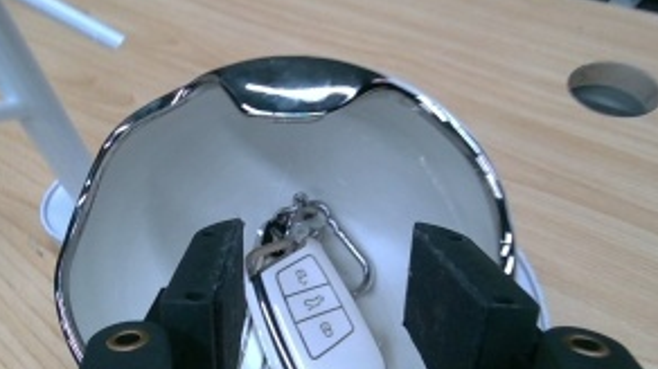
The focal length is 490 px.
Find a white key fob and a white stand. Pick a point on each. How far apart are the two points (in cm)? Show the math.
White key fob: at (325, 363), depth ~ 16.5 cm
White stand: at (41, 118), depth ~ 20.5 cm
Offset across the image ~ 14.9 cm
Depth offset = 20.5 - 16.5 = 4.0 cm
Distance = sqrt(offset across the image**2 + depth offset**2) = sqrt(14.9**2 + 4.0**2) = 15.4 cm
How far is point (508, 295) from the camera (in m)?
0.076
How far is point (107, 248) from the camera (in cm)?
16.8
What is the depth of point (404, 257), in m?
0.195
